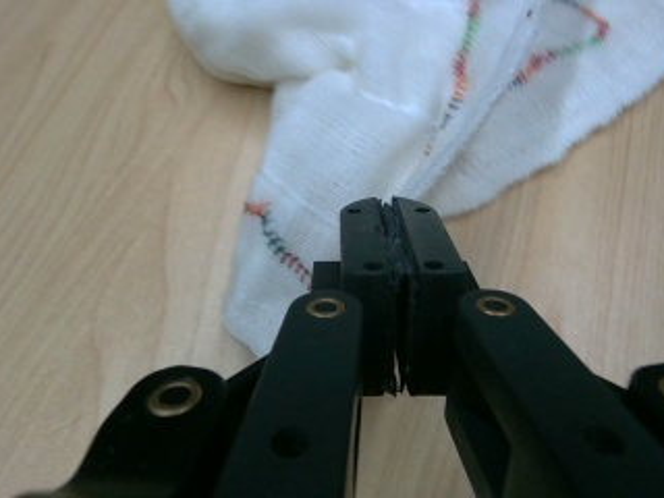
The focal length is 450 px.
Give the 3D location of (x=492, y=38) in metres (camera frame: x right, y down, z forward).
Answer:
(0.054, -0.071, 0.149)

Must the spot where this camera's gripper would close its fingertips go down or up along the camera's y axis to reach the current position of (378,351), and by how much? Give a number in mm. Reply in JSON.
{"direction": "down", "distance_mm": 17}

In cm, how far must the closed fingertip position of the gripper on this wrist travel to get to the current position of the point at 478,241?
4.0

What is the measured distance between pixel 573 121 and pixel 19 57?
23.7 cm

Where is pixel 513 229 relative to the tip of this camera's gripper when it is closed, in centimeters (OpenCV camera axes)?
(4.1, -0.8, 2.7)

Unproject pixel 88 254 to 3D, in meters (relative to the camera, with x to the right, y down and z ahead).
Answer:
(-0.083, 0.002, 0.158)

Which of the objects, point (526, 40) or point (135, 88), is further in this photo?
point (135, 88)

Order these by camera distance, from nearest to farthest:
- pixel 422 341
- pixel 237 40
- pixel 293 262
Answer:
pixel 422 341 → pixel 293 262 → pixel 237 40

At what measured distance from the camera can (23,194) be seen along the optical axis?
0.572ft

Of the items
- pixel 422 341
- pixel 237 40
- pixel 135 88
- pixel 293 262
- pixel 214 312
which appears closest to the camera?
pixel 422 341

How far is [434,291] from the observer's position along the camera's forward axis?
82mm

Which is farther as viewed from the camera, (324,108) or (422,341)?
(324,108)

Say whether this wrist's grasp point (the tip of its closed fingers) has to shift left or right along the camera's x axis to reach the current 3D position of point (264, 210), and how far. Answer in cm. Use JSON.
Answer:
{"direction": "left", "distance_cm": 3.4}

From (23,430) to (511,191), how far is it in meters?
0.165

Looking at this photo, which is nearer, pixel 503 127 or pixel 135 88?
pixel 503 127

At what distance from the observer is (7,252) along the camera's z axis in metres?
0.164

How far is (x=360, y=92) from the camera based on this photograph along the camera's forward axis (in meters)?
0.150

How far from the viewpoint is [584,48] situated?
16.2cm

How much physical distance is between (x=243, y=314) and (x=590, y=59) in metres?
0.152

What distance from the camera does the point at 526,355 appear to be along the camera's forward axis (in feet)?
0.206

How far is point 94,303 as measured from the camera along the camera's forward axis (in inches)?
5.88

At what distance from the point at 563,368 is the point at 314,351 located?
0.115 feet

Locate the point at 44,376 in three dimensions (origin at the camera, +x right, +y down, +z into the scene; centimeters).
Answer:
(-8.7, 3.9, 14.1)

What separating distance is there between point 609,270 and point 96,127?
0.629ft

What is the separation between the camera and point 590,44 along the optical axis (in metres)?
0.163

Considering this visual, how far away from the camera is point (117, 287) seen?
0.494 feet

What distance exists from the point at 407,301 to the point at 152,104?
5.80 inches
